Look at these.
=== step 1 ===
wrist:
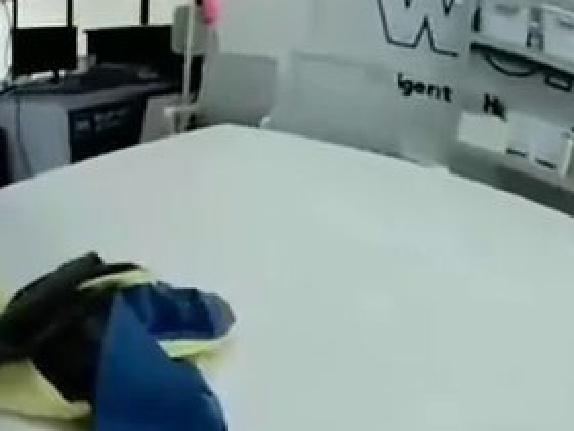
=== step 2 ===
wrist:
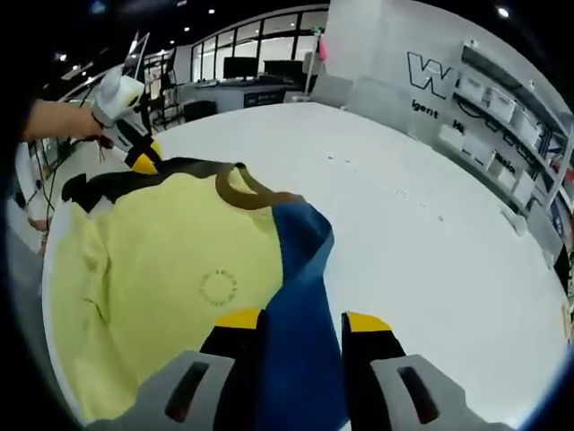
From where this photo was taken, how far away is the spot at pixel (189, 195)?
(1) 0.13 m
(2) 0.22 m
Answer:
(2) 0.22 m
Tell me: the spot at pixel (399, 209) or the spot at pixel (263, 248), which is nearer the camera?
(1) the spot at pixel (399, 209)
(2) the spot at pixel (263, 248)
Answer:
(2) the spot at pixel (263, 248)
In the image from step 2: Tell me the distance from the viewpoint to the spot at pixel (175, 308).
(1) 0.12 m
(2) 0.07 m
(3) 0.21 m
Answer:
(1) 0.12 m
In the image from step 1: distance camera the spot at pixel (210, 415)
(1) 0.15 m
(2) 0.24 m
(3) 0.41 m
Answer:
(2) 0.24 m
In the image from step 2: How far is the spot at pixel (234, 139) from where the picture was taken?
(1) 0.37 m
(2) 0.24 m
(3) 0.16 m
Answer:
(1) 0.37 m
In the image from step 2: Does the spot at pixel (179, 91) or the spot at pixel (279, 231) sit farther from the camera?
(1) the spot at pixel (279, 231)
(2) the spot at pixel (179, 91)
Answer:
(2) the spot at pixel (179, 91)
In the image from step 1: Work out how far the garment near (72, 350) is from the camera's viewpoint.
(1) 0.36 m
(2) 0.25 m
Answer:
(2) 0.25 m
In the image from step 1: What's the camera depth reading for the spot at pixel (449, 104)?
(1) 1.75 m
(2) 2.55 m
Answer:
(2) 2.55 m
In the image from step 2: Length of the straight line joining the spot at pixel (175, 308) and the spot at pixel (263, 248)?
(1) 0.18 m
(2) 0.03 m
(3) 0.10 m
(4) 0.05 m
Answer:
(3) 0.10 m
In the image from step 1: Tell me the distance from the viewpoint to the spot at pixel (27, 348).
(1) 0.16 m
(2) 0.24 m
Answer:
(2) 0.24 m
